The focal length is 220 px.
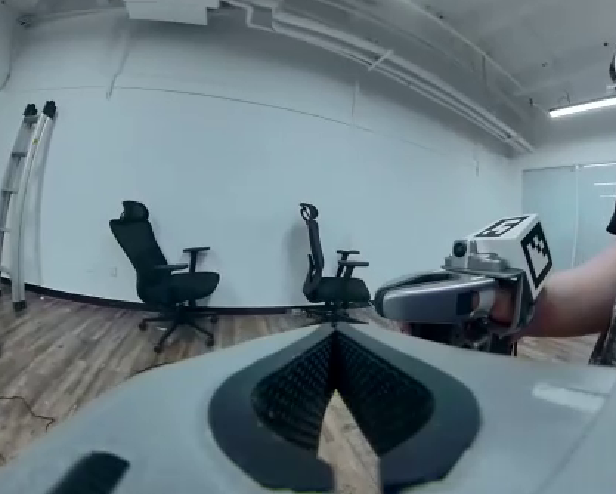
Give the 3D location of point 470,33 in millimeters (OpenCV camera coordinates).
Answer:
(2069, -2719, 1647)

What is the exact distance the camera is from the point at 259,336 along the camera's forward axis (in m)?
1.870

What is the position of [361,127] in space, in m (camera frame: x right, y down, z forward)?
(0.595, -1.352, 2.269)

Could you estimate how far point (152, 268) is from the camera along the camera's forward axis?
1431mm

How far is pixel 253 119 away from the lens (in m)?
1.940

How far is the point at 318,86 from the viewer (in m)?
2.051

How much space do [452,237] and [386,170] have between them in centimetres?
153.5

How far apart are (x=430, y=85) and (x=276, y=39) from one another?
1.844 m

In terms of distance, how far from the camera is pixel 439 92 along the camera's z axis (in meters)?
2.018

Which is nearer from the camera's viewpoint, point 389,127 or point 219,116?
point 219,116

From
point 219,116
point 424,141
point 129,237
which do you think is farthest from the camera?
point 424,141

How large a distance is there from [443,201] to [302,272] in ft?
7.247

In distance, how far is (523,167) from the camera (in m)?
3.085

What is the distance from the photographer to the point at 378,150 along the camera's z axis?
237.1 cm

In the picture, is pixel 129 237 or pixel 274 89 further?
pixel 274 89

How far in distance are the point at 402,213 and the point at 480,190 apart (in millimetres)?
1835

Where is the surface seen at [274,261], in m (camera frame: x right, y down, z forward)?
(-0.338, 0.142, 2.234)

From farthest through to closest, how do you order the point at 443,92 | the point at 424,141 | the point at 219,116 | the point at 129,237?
the point at 424,141 → the point at 443,92 → the point at 219,116 → the point at 129,237

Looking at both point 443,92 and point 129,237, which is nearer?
point 129,237

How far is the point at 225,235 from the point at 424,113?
9.797 ft

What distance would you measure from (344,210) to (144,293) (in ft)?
6.448

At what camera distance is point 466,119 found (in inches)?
109.42

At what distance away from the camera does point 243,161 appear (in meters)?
1.985
